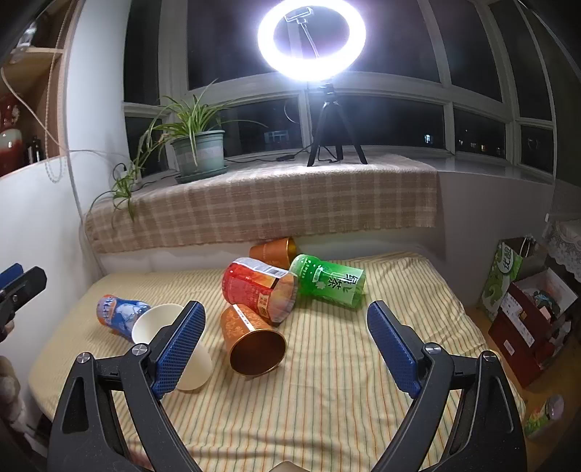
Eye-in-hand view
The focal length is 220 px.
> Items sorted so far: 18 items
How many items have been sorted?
18 items have been sorted so far.
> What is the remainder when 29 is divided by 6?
It is 5.
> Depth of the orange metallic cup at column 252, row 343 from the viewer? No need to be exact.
27 centimetres
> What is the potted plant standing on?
The potted plant is on the cloth-covered window sill.
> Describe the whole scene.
Several cups and bottles lie on a cloth-covered table by a large curved window with dark panes. A lit ring light on a tripod and a potted plant stand on the sill behind it. Dark gripper fingers reach in from the bottom, and boxes sit off to the right.
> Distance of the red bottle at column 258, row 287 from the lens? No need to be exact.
30 centimetres
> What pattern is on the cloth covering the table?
The tablecloth has thin stripes.
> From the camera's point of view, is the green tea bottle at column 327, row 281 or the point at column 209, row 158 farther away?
The point at column 209, row 158
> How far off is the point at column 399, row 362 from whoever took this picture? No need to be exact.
7 centimetres
